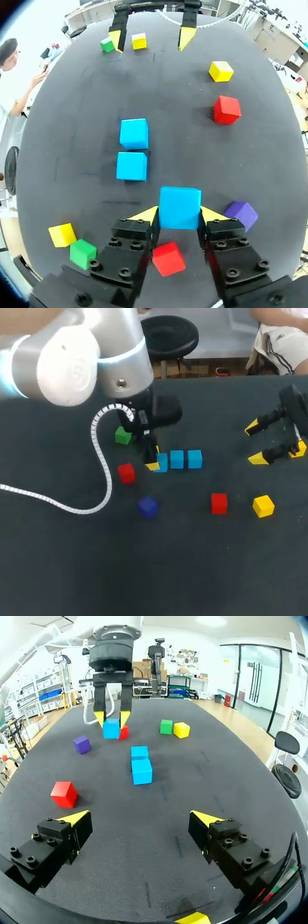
direct distance the red cube at (169,258)–the held blue cube at (180,206) (inches): 3
viewer distance to the red cube at (169,258) (inches): 5
point-to-point distance the spot at pixel (72,200)–the spot at pixel (117,135) (inches): 5
far object the spot at pixel (235,67) vs the held blue cube at (180,206): spot at pixel (235,67)
the spot at pixel (72,200) depth estimate (inches): 7
